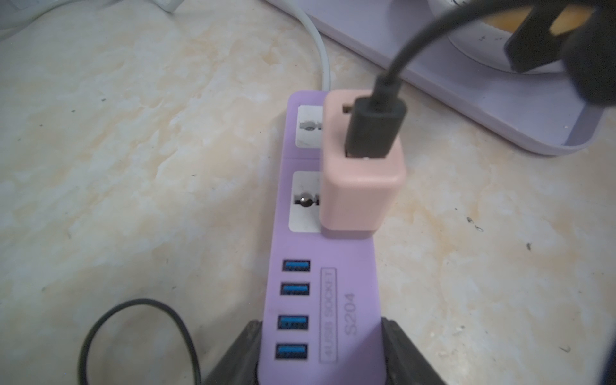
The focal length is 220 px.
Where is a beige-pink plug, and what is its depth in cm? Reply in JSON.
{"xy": [362, 183], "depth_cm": 6.6}
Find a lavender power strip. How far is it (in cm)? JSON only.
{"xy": [328, 352], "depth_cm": 7.8}
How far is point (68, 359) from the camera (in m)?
0.10
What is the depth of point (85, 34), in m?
0.20
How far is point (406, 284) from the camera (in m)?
0.12
